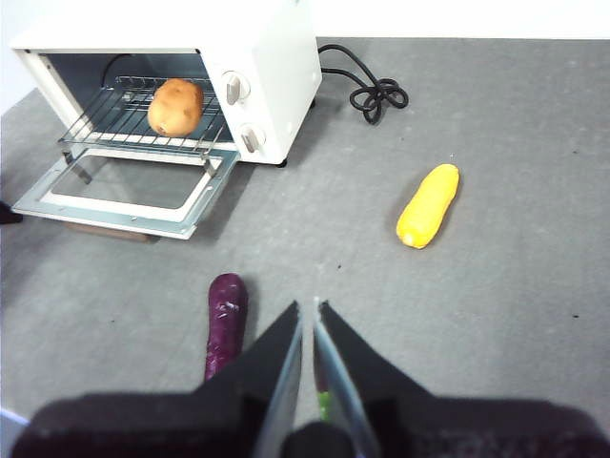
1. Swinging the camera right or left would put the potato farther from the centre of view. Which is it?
Right.
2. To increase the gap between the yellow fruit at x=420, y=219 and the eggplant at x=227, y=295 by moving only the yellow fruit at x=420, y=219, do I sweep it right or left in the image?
Right.
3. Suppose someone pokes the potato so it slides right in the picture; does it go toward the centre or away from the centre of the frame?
Toward the centre.
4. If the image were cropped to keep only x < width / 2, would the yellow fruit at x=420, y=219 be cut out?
Yes.
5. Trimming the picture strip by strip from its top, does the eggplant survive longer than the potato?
Yes.
